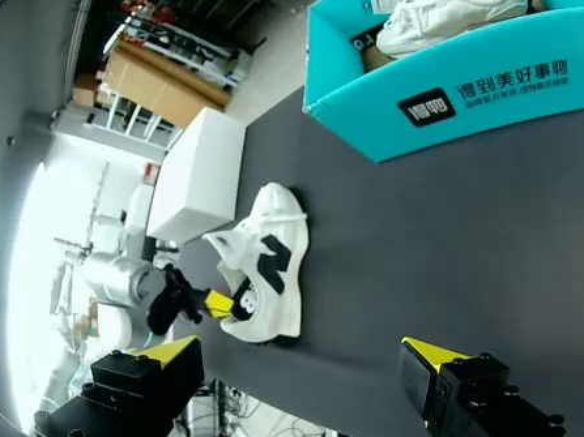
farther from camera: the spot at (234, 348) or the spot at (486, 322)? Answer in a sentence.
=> As for the spot at (234, 348) and the spot at (486, 322), the farther away is the spot at (234, 348).
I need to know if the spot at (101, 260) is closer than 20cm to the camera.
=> No.
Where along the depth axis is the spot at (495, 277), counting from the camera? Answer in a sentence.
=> The distance between the lens and the spot at (495, 277) is 23.9cm.
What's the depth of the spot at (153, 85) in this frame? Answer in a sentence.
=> From where the picture was taken, the spot at (153, 85) is about 287.7cm away.
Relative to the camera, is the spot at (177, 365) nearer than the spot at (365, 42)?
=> Yes.
